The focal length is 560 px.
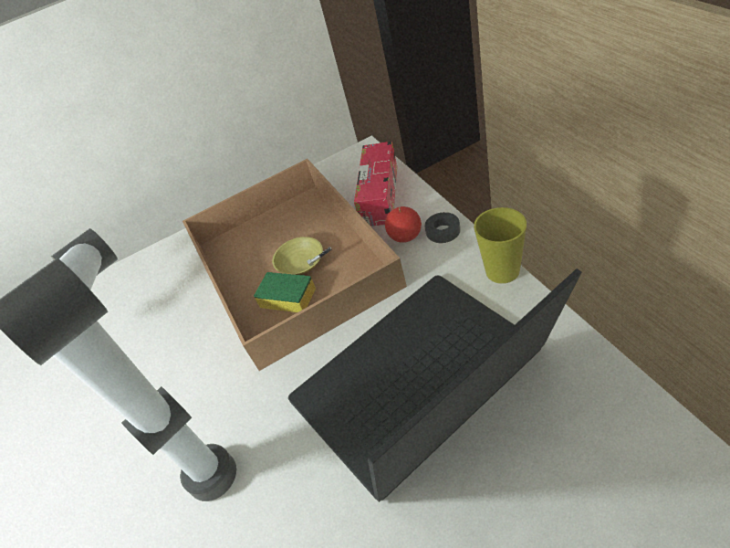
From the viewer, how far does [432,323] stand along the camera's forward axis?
3.051ft

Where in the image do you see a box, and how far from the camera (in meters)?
(376, 183), 1.128 meters

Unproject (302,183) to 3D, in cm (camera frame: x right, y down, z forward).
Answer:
(-14.0, -20.4, 125.6)

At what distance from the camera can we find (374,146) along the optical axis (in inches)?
47.91

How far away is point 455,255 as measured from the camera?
1040 mm

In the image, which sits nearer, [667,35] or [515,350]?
[515,350]

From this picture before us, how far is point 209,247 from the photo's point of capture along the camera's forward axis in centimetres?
121.1

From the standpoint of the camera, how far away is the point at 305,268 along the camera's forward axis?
1095 millimetres

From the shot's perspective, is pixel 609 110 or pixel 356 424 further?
pixel 609 110

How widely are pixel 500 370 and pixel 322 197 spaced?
0.647 metres

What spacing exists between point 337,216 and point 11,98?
0.683 metres

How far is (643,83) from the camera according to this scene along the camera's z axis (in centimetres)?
98.8

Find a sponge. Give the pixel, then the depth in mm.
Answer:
(285,291), 1018 mm

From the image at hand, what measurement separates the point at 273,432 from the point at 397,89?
1.776m

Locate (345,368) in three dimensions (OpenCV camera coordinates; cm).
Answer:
(-3.2, 15.3, 90.7)

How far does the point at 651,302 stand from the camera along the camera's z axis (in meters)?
1.271

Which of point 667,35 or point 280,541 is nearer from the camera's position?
point 280,541

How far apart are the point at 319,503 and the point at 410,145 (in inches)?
76.37

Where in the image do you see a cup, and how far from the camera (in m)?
(501,253), 0.903 m

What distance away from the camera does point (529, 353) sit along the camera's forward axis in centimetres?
81.1
